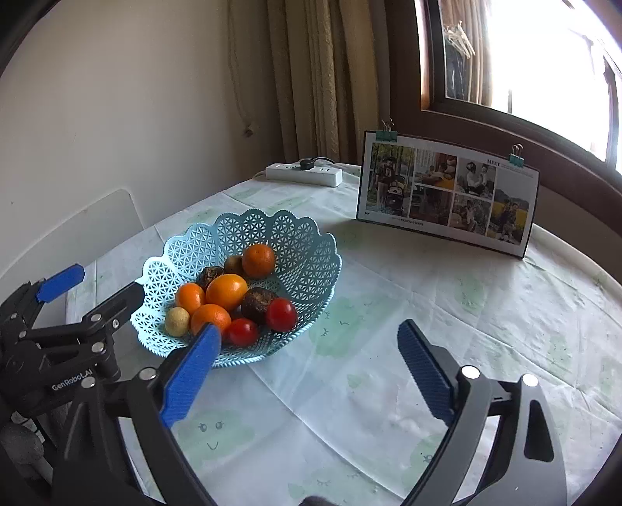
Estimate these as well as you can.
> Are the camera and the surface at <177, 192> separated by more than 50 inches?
No.
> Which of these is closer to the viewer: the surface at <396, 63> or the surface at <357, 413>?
surface at <357, 413>
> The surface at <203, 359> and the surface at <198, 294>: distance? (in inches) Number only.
5.7
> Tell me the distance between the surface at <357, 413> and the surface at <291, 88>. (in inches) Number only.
36.0
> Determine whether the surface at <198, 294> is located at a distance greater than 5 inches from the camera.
Yes.
